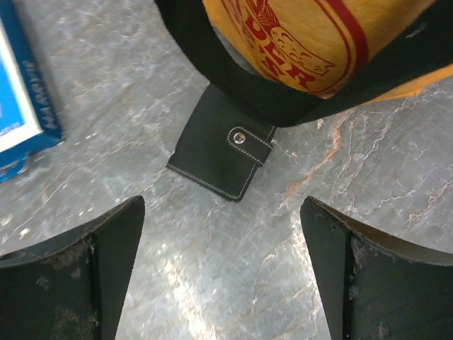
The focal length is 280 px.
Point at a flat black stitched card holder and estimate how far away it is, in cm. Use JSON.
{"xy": [219, 152], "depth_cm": 24.8}
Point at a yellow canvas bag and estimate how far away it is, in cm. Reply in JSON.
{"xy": [318, 35], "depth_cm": 11.9}
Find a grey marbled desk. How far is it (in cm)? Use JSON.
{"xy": [368, 170], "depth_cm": 25.3}
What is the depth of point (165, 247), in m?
0.266
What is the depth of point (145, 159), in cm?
27.5
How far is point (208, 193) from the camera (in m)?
0.266
